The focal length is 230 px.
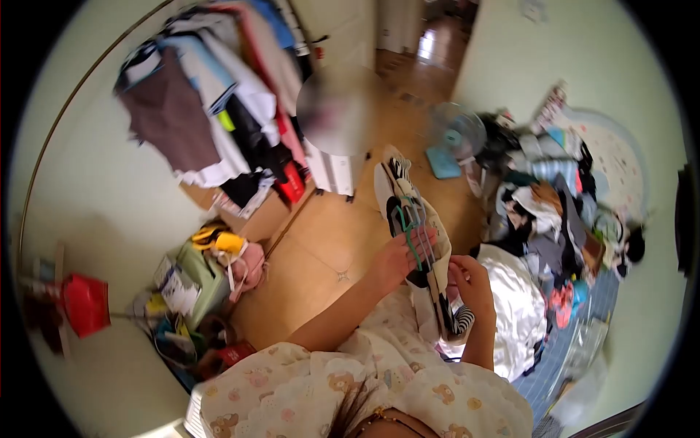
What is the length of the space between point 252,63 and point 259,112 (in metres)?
0.19

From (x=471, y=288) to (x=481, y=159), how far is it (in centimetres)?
131.4

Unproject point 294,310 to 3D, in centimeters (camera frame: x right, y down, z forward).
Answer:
(-36.6, 59.0, 136.1)

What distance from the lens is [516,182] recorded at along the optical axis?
1045mm

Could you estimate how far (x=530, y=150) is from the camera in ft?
3.38

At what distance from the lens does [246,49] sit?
53.4 centimetres

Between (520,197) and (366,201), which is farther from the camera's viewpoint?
(366,201)

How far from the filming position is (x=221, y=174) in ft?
2.89

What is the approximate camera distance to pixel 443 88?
1873mm

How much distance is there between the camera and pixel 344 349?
0.39m

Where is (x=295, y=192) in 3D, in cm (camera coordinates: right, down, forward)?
(-38.1, -19.9, 154.9)

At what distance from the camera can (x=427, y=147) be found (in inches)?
67.55

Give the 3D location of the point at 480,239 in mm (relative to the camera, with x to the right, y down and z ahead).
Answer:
(851, 123, 1289)

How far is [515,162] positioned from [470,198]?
512 mm

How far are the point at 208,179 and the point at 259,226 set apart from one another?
1.739ft

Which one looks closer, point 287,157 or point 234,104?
point 234,104

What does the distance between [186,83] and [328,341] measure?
2.718ft

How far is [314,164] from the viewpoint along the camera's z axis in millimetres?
1299

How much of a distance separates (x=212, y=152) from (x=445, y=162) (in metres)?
1.60

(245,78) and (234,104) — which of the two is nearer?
(245,78)

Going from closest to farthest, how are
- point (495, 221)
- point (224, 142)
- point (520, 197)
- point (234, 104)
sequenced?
point (234, 104), point (224, 142), point (520, 197), point (495, 221)

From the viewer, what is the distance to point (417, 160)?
1.73 m

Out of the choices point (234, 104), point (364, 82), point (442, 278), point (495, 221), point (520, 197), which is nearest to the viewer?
point (442, 278)
